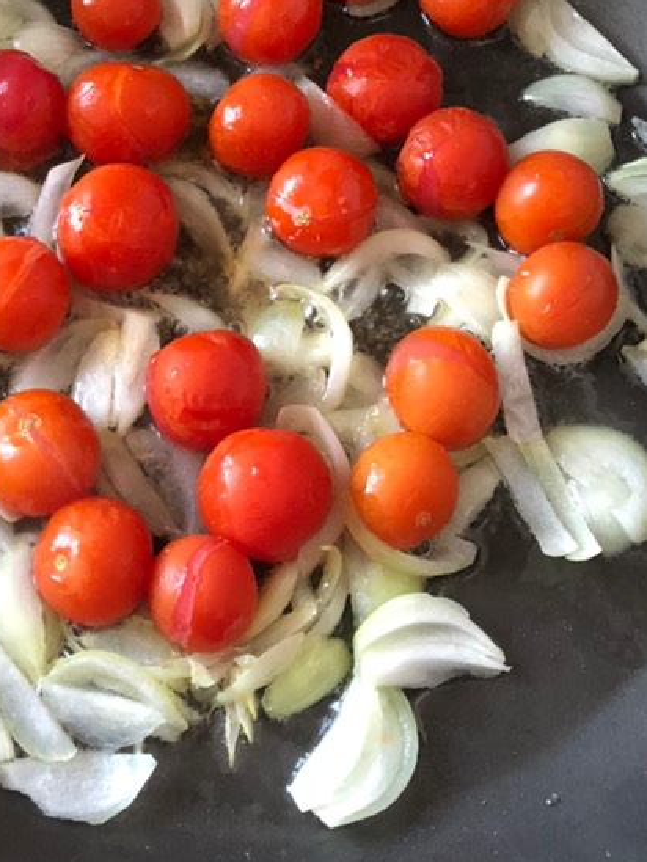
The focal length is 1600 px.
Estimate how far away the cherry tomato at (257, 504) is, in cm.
33.2
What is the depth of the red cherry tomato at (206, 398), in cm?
34.5
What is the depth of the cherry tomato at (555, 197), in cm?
37.2
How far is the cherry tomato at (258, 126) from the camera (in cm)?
37.9
